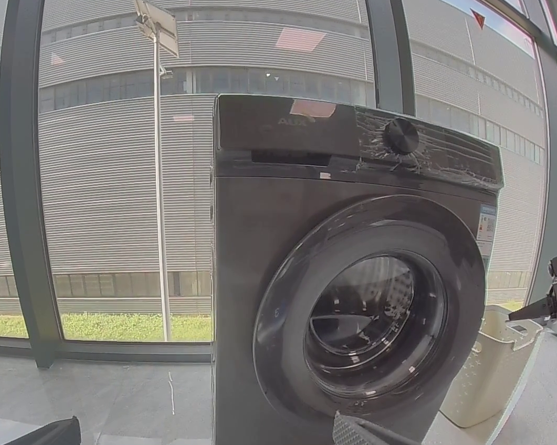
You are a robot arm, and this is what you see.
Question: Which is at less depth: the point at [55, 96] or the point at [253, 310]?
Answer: point at [253, 310]

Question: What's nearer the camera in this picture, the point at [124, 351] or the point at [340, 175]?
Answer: point at [340, 175]

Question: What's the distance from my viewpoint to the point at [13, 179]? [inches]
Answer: 26.8

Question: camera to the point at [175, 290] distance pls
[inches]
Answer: 39.9

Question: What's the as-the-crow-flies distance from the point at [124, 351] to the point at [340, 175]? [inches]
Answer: 41.5

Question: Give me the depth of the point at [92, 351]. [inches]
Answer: 34.4

